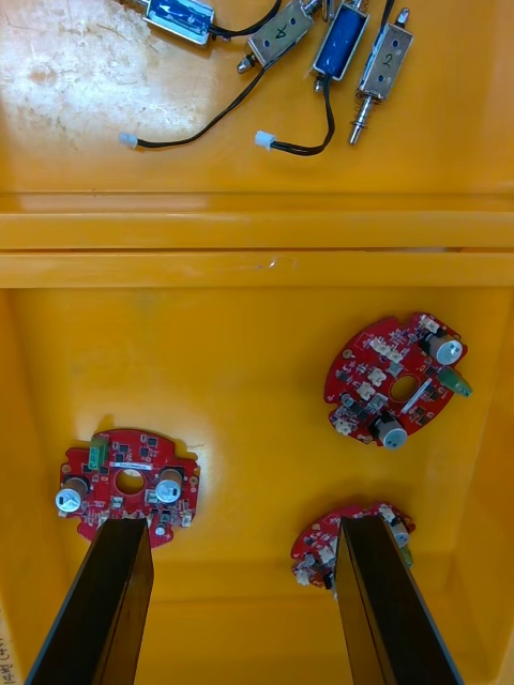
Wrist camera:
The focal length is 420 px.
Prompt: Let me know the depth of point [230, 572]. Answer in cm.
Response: Roughly 32.2 centimetres.

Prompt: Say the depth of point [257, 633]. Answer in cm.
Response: It's roughly 31.0 centimetres from the lens.

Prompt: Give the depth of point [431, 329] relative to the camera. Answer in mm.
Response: The depth is 243 millimetres.

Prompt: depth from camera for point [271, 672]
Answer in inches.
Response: Around 11.3 inches.

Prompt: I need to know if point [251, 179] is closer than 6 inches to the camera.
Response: no

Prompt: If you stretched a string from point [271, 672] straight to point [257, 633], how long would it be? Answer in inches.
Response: About 1.1 inches.

